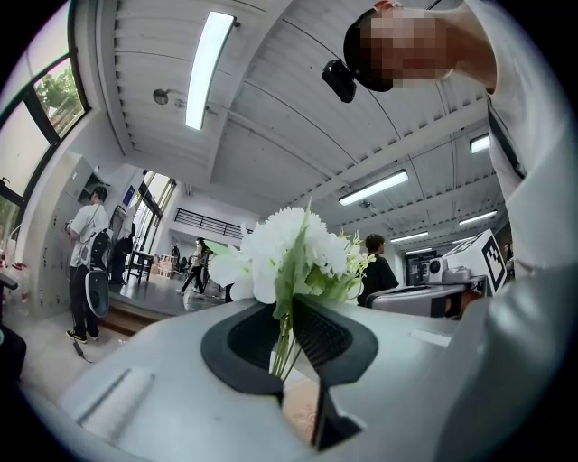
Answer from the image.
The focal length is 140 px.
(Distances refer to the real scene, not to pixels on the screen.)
Between point 375,175 and point 187,156, what's the distance? -> Around 11.1 ft, point to point.
Which one is more distant from the lens: point 375,175 or point 275,141? -> The more distant is point 375,175.
How far does the camera sit from point 169,175? -> Roughly 6.8 ft from the viewpoint.
How far is it from point 275,141 over to point 178,122? -> Somewhere around 4.9 ft.
please estimate depth for point 187,156 -> About 6.5 ft from the camera.
